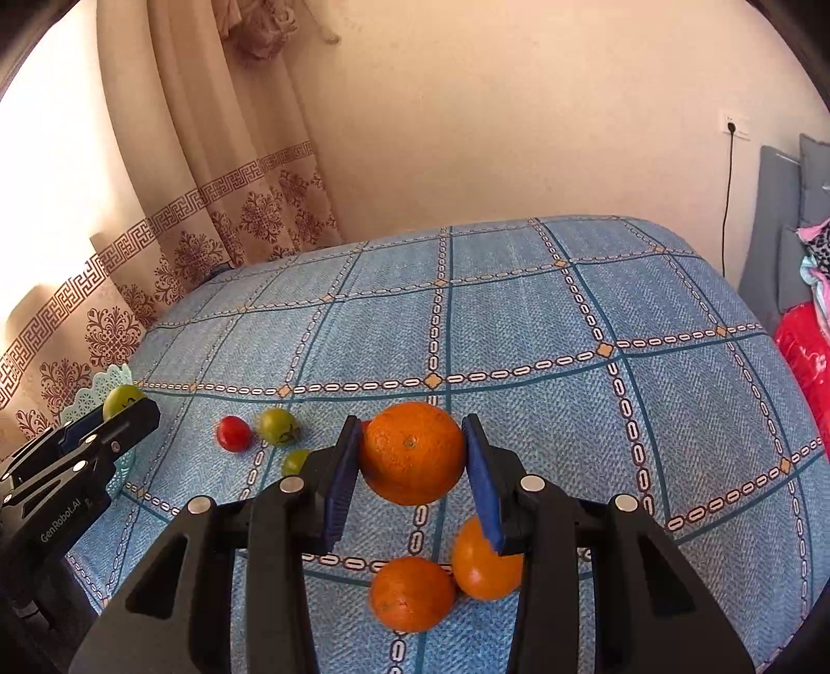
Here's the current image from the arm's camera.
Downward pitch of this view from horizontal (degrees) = 39
